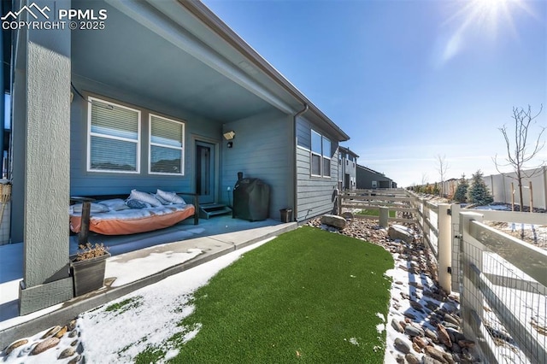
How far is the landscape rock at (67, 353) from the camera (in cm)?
124.0
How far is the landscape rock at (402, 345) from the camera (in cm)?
138.2
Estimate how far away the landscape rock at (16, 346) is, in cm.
126.9
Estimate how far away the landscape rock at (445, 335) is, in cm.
150.4
